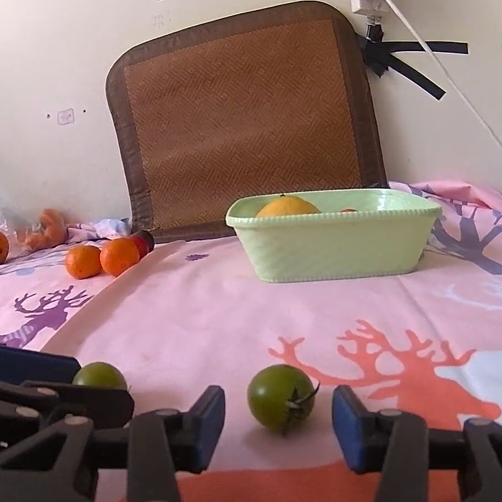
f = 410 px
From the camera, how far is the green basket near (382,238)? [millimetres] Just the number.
294
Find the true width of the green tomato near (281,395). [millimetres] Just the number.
27
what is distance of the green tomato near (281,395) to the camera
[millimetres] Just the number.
155
